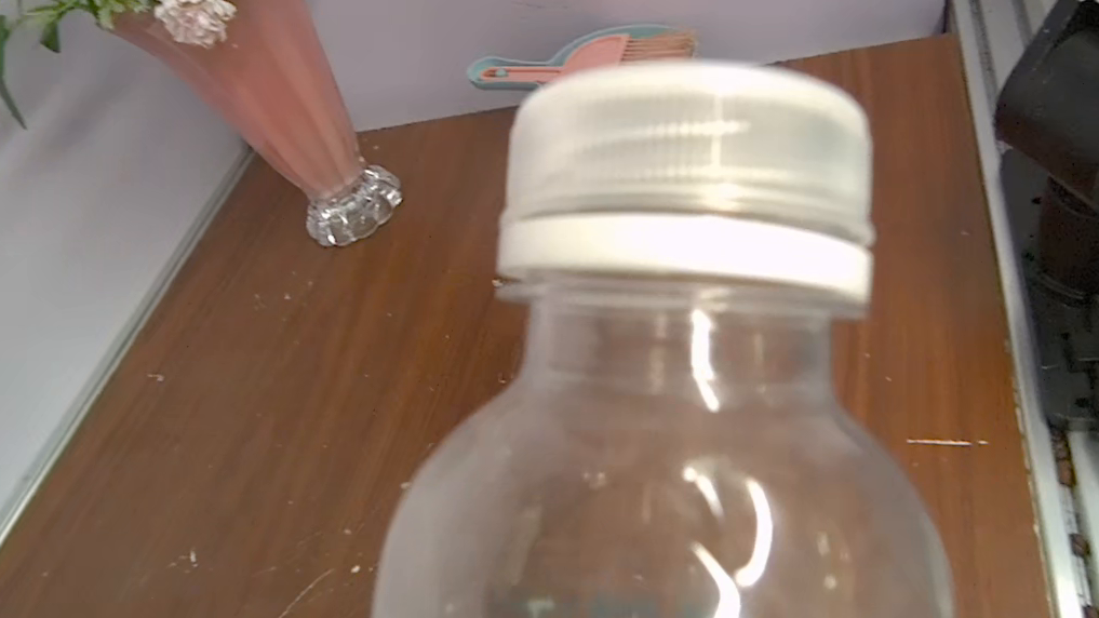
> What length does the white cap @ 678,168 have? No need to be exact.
34 mm
